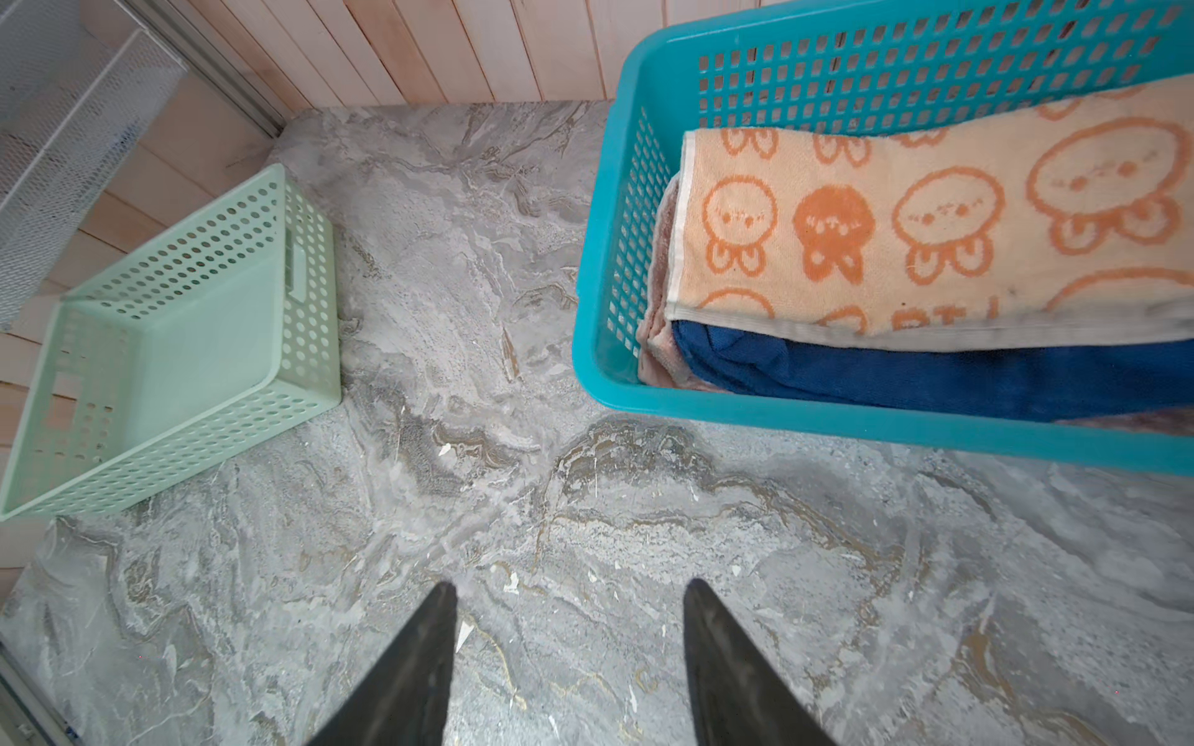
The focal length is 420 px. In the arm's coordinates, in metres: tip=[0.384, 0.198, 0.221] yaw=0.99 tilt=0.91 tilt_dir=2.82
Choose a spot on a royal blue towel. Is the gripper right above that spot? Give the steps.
Royal blue towel: pixel (1046, 384)
Where the gripper would land: (665, 570)
Offset right in the picture ~ 0.205 m
Offset up in the picture ~ 0.082 m
Picture right, in the arm's axes = (cos(yaw), sin(yaw)) = (cos(0.99), sin(0.99)) = (0.549, 0.836)
Picture up, in the arm's axes = (-sin(yaw), cos(yaw)) = (-0.836, 0.549)
Move = offset right * picture right + offset up * picture up = 0.205 * (0.549, 0.836) + 0.082 * (-0.836, 0.549) = (0.044, 0.216) m
Target = tip + move = (0.384, 0.198) + (0.044, 0.216) = (0.428, 0.414) m
Distance to move = sqrt(0.044**2 + 0.216**2) = 0.220 m
Lined up (within 0.02 m)? 0.220 >= 0.02, so no
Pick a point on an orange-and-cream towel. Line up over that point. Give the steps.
Orange-and-cream towel: pixel (992, 231)
Where the gripper would land: (665, 570)
Offset right in the picture ~ 0.200 m
Offset up in the picture ~ 0.161 m
Picture right, in the arm's axes = (cos(yaw), sin(yaw)) = (cos(0.99), sin(0.99)) = (0.549, 0.836)
Picture up, in the arm's axes = (-sin(yaw), cos(yaw)) = (-0.836, 0.549)
Move = offset right * picture right + offset up * picture up = 0.200 * (0.549, 0.836) + 0.161 * (-0.836, 0.549) = (-0.025, 0.256) m
Target = tip + move = (0.384, 0.198) + (-0.025, 0.256) = (0.359, 0.454) m
Distance to move = sqrt((-0.025)**2 + 0.256**2) = 0.257 m
Lined up to begin with (within 0.02 m)? 0.257 >= 0.02, so no
